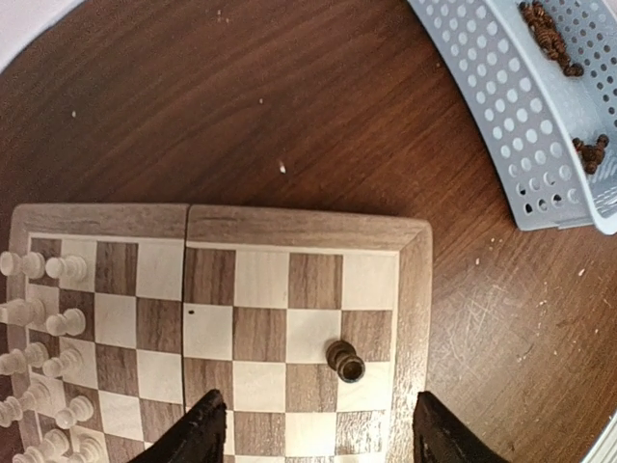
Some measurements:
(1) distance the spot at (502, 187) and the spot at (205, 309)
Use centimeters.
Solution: 22.8
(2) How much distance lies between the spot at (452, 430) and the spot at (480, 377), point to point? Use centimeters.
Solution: 17.3
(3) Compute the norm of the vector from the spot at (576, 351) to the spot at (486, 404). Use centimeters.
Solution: 10.9
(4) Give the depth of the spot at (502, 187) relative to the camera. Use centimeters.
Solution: 22.4
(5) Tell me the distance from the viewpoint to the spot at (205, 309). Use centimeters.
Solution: 16.8
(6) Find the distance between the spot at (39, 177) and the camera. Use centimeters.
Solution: 18.7
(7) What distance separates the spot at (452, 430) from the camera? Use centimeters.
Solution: 6.7
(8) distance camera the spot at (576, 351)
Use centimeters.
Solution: 21.8
